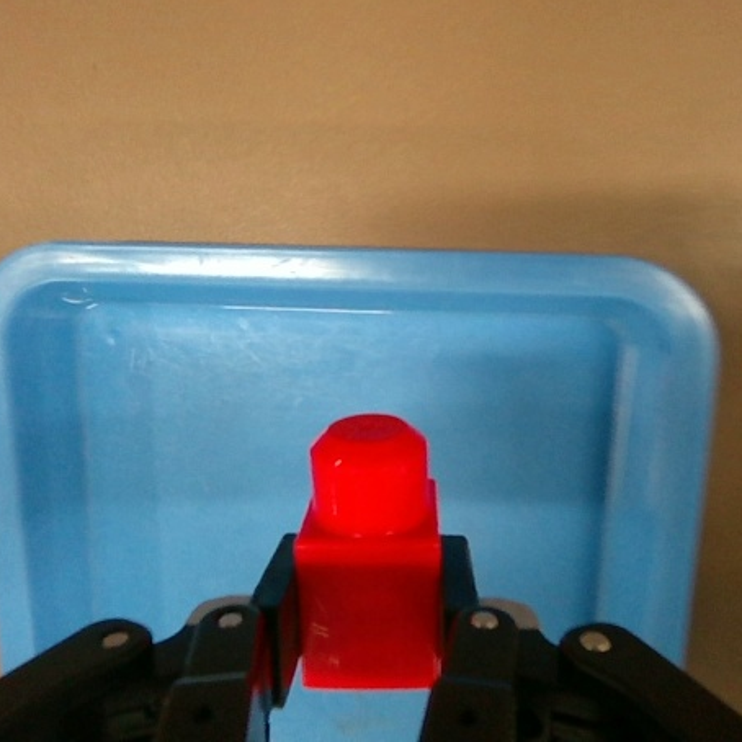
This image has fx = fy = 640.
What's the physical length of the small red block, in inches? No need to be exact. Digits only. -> 2
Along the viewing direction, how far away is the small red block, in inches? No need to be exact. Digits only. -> 5
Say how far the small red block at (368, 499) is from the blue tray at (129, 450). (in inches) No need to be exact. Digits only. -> 7
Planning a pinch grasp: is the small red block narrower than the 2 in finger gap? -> Yes
